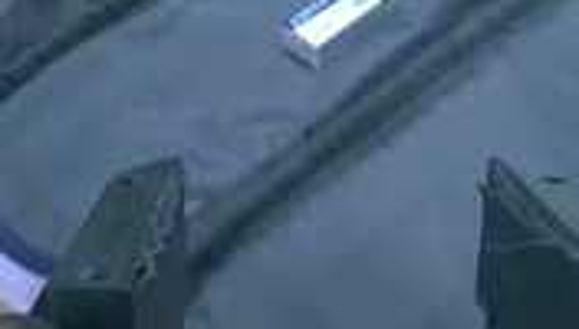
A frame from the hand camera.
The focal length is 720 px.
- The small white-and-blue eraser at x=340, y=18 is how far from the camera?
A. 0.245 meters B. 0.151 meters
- A
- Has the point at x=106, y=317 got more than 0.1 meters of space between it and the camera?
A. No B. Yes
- A
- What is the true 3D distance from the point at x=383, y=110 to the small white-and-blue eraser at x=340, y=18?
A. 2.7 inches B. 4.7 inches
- A
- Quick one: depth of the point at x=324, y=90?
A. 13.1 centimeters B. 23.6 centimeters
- B
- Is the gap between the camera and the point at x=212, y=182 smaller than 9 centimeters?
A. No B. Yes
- A
